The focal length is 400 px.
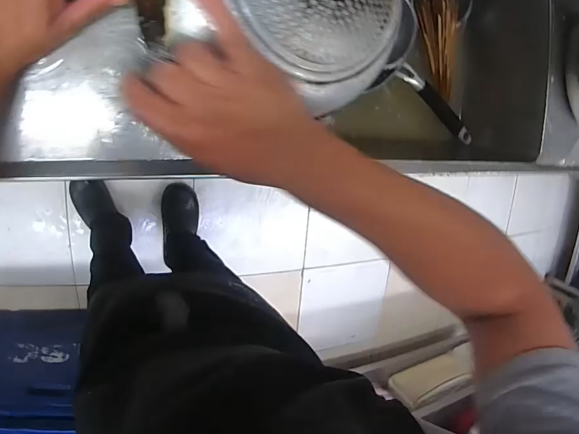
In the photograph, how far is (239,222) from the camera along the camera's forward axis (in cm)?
136.5

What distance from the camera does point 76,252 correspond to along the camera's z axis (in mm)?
1159

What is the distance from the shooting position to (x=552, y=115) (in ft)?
1.91

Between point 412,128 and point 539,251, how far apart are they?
2.14 meters

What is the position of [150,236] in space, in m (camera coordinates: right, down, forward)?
(-0.444, 0.068, 1.220)

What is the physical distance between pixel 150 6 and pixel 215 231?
1098 millimetres

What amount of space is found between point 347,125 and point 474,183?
142.4 cm

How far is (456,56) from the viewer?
0.69m

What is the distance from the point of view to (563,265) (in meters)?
2.30

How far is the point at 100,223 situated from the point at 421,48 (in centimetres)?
93.1

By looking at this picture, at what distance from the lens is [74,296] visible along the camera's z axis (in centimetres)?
121.7

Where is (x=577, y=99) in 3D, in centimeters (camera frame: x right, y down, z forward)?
(50.6, -19.2, 54.1)

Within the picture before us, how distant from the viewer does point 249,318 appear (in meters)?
0.62

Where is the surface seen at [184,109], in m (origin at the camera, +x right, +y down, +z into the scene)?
(-0.072, -0.072, 0.258)

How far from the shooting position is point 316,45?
0.970ft

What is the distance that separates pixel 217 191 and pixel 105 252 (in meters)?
0.45

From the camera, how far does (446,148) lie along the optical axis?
28.36 inches
